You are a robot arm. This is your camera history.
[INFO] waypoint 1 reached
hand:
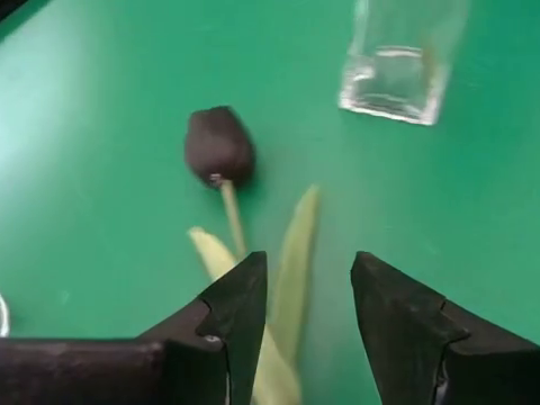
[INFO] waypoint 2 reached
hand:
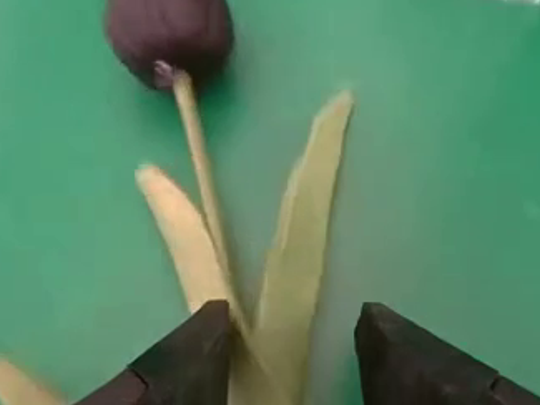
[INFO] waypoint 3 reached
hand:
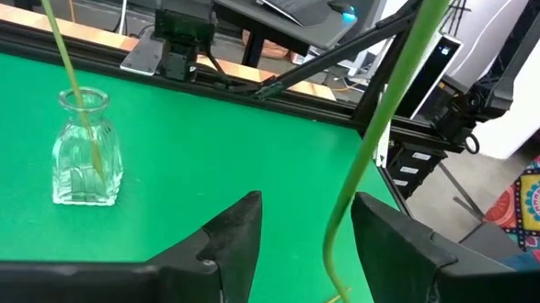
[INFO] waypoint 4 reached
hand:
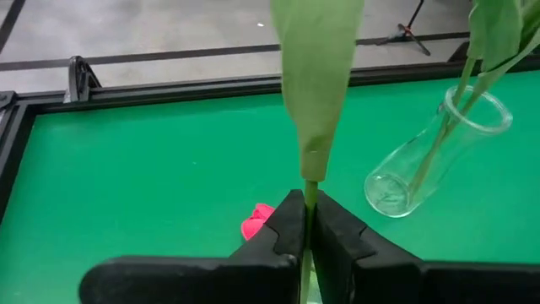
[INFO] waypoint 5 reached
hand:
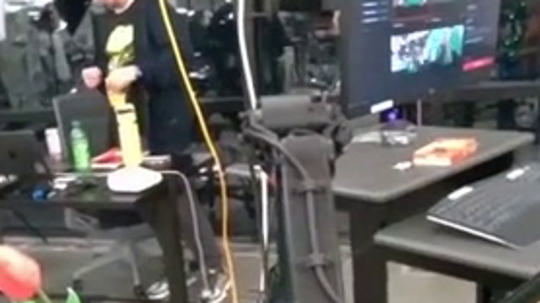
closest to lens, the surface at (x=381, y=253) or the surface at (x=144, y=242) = the surface at (x=381, y=253)
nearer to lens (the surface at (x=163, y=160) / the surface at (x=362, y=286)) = the surface at (x=362, y=286)
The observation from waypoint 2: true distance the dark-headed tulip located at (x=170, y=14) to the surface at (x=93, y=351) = 9 cm
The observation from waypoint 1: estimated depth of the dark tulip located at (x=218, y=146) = 17 cm
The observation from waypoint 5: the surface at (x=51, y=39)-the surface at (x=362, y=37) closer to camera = the surface at (x=362, y=37)
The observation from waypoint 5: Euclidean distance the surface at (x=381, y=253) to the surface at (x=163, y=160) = 161 cm
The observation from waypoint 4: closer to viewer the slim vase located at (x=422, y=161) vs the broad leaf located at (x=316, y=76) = the broad leaf
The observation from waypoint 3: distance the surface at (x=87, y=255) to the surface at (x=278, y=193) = 22 cm
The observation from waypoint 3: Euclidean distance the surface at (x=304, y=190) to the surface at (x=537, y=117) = 319 cm
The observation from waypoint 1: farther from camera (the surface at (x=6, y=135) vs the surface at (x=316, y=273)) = the surface at (x=6, y=135)
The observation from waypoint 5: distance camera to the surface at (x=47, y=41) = 375 cm
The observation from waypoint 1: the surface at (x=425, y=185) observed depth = 17 cm
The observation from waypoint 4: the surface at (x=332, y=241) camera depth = 7 cm
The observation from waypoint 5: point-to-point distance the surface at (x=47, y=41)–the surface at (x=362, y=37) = 295 cm
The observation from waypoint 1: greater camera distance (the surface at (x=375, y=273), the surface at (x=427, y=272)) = the surface at (x=427, y=272)
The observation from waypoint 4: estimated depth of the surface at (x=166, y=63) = 162 cm
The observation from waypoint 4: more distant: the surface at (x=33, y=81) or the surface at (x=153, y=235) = the surface at (x=33, y=81)
